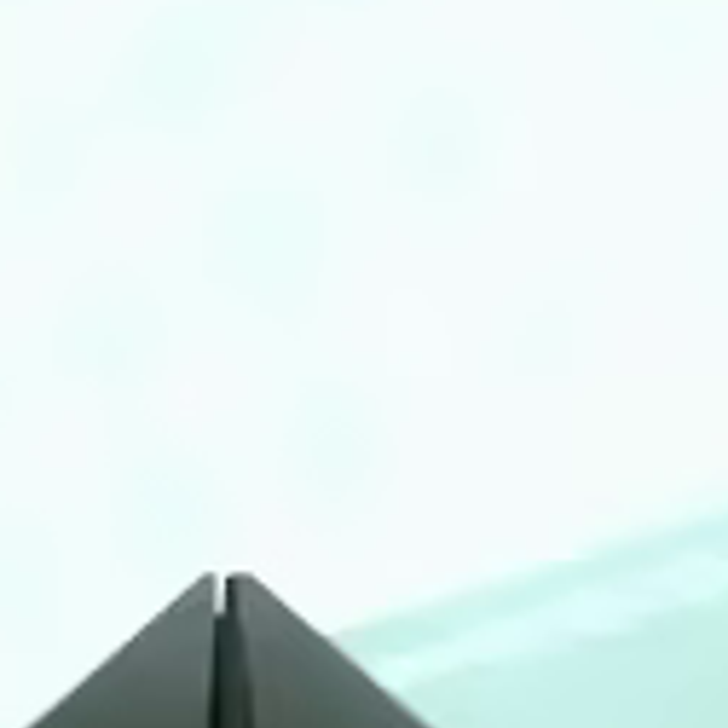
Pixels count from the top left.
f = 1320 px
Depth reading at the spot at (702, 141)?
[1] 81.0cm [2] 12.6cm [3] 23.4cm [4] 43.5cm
4
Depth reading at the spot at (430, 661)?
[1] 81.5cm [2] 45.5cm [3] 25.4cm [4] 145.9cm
2
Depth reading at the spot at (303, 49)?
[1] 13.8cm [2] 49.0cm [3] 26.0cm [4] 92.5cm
2
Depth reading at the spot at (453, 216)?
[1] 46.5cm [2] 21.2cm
1
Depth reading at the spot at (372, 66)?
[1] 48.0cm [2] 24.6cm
1
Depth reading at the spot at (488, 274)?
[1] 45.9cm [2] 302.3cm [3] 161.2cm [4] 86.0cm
1
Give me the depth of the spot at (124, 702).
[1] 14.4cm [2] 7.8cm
1
